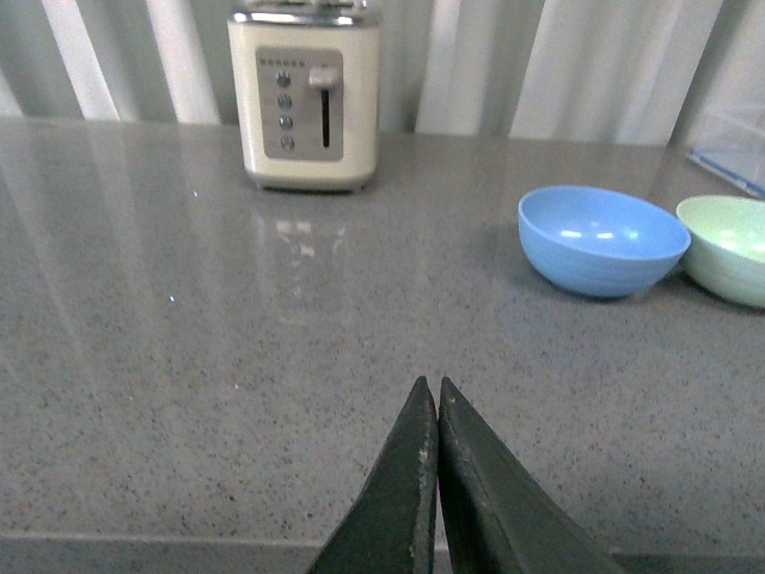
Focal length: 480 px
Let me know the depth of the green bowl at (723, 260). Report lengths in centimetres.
Approximately 36.5 cm.

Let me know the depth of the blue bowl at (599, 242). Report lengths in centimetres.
Approximately 43.6 cm.

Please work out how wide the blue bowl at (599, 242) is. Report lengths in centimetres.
Looks like 11.6 cm.

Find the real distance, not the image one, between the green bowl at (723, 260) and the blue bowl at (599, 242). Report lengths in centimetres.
I'd say 9.9 cm.

